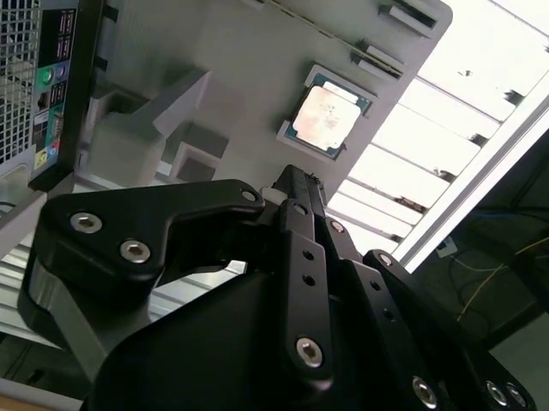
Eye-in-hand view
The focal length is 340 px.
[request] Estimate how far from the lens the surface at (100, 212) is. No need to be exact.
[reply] 0.08m
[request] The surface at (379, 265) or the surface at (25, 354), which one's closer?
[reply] the surface at (379, 265)
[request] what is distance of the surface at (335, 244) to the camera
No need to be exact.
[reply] 0.11m
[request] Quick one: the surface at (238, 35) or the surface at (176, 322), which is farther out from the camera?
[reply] the surface at (238, 35)
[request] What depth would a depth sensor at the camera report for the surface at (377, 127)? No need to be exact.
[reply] 0.28m
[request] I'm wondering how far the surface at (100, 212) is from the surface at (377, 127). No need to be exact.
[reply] 0.25m
